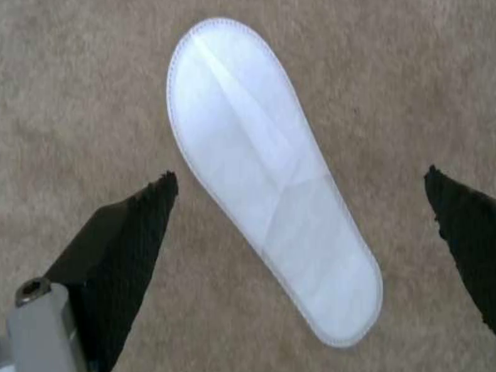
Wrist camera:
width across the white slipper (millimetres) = 108
